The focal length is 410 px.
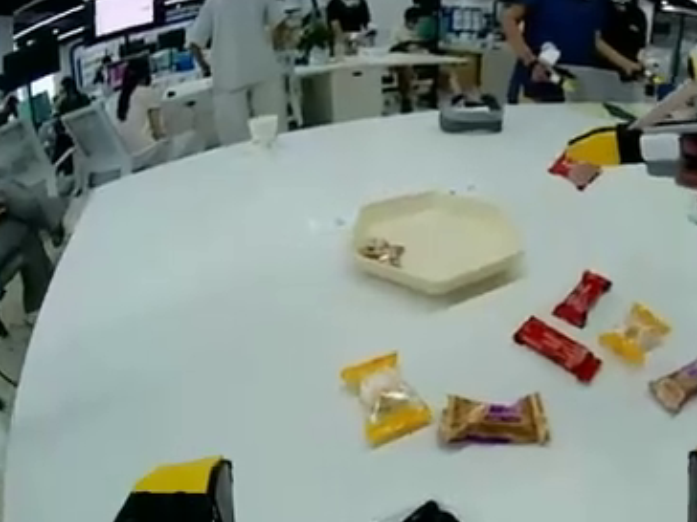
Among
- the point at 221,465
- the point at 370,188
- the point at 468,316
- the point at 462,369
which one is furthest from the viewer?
the point at 370,188

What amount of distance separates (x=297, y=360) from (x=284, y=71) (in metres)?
2.342

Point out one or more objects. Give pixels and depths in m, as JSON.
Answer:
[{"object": "yellow packet", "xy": [385, 396], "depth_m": 0.300}, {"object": "desk", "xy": [215, 301], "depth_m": 0.459}, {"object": "orange-yellow packet", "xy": [636, 331], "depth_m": 0.309}, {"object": "gold-brown packet", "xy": [496, 421], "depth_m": 0.261}, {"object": "table", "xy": [175, 301], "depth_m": 0.465}, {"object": "tan packet", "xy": [684, 383], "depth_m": 0.249}]

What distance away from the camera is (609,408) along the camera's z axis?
26.7 cm

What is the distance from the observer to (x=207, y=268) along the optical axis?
0.520m

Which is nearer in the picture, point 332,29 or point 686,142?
point 686,142

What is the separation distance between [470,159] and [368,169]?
210 mm

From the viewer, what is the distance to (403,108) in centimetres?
390.9

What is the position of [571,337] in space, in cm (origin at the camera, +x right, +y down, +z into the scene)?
(21.1, 7.5, 34.2)

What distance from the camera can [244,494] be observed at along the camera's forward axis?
256 mm

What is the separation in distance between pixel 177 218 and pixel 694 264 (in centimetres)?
82.1

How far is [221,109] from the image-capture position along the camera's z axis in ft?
7.331

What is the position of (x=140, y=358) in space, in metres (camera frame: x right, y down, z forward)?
(-0.229, 0.099, 0.387)

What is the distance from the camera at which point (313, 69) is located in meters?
2.660

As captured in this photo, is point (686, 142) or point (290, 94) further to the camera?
point (290, 94)

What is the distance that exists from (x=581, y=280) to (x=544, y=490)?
0.860ft

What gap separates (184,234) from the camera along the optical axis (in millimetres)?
615

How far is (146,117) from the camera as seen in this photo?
2042 mm
